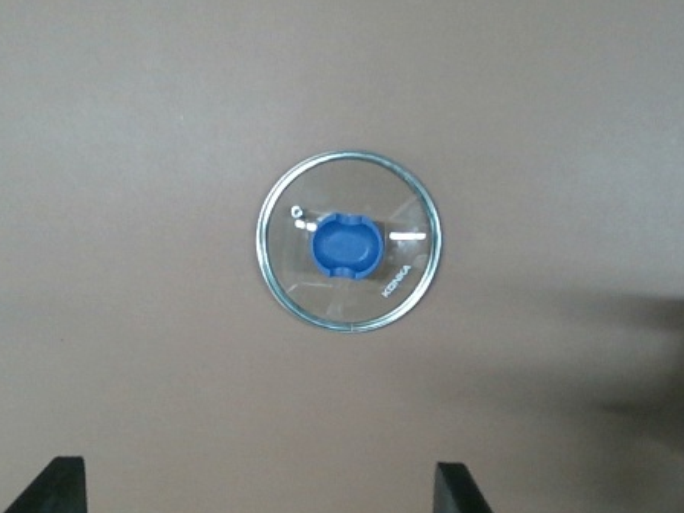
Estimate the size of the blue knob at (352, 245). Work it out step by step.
Physical size ~ 6.2 cm
Edges: (311, 243), (383, 248)
Apparent size = sqrt((383 - 311)**2 + (248 - 243)**2) = 72 px
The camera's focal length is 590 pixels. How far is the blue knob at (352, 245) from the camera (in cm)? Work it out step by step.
Depth = focal length * physical size / apparent size = 590 * 6.2 / 72 = 50.8 cm
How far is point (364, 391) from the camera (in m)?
0.579
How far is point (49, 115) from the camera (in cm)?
58.2
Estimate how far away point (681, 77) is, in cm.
51.5
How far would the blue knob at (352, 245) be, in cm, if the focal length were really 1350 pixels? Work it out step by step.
Depth = focal length * physical size / apparent size = 1350 * 6.2 / 72 = 116.2 cm
